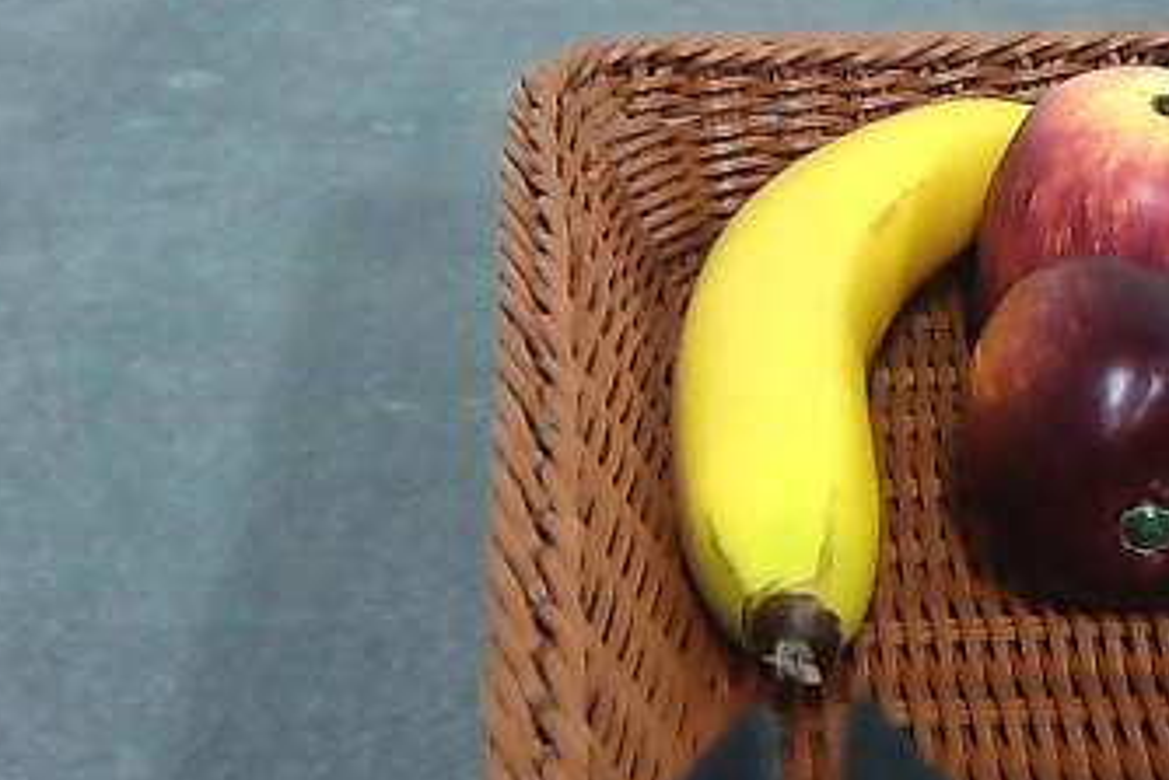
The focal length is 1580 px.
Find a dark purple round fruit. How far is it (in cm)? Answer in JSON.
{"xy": [1139, 421], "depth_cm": 27.4}
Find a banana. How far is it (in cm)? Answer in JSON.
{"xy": [810, 271], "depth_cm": 32.1}
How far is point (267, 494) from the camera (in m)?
0.34
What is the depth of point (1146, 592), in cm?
28.9
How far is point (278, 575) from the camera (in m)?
0.32
